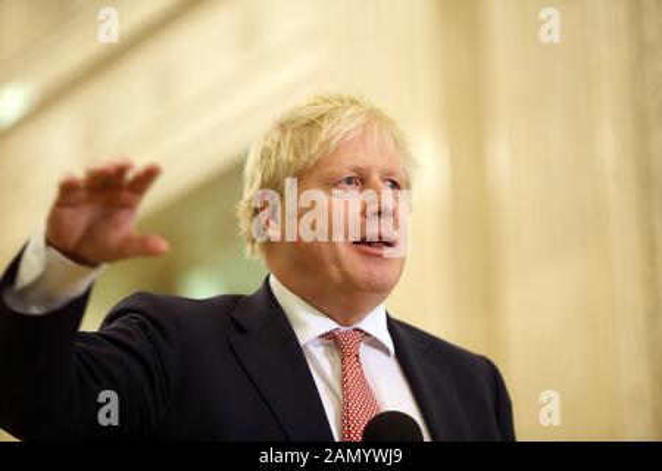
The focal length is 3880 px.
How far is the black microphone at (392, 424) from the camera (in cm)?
388.5
